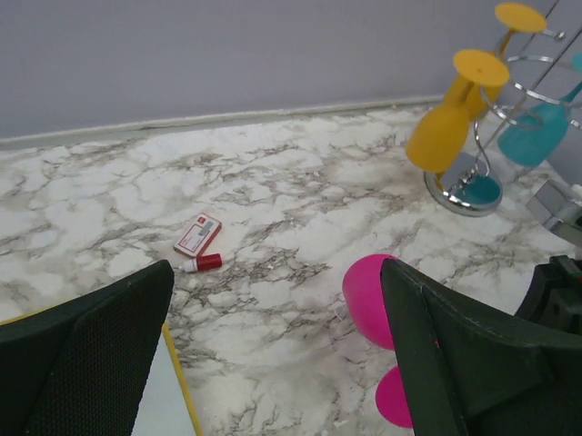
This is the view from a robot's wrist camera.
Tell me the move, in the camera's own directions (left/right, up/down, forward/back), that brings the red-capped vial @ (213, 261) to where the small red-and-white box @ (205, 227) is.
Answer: Left by 19 mm; up by 47 mm; forward by 30 mm.
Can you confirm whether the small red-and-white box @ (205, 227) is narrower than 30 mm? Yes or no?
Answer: No.
